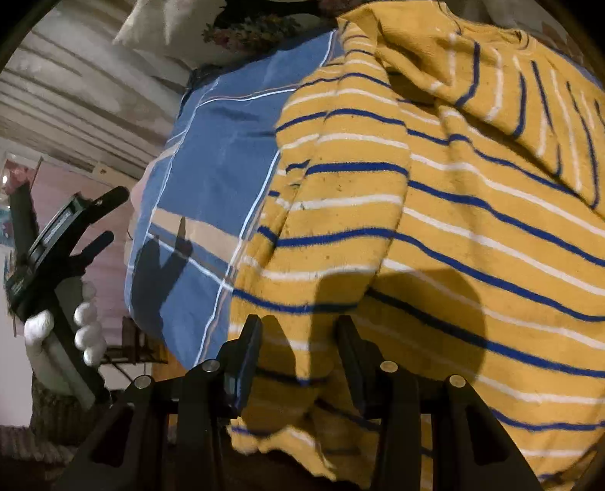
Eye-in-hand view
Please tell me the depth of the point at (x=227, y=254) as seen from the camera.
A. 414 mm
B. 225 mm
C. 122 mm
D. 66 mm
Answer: B. 225 mm
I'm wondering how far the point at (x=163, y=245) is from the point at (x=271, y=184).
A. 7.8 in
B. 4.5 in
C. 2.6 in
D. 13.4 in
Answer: A. 7.8 in
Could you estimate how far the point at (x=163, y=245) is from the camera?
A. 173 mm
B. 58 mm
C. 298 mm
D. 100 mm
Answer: C. 298 mm
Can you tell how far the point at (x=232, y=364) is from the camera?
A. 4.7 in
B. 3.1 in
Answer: B. 3.1 in
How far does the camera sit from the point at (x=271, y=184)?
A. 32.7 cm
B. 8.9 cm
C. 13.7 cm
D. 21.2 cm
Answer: D. 21.2 cm
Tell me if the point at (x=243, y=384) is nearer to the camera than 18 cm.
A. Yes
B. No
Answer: A. Yes
